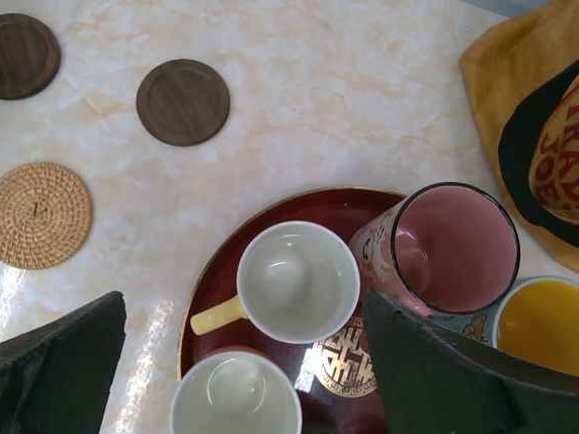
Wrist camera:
How far is the tall pink cup located at (452, 248) beyond where the jaws currently end, along the gripper axis? Answer: 11.5 cm
How far is the woven coaster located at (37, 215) beyond where the jaws currently end, along the gripper axis? Answer: 17.1 cm
How far is the red tray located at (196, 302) beyond where the jaws currently end, along the gripper axis? Answer: 10.0 cm
How far is the yellow-handled cup located at (298, 281) beyond where the jaws currently end, along the gripper axis? Answer: 11.2 cm
Do you need to move left to be aligned with the tall pink cup located at (452, 248)? Answer: No
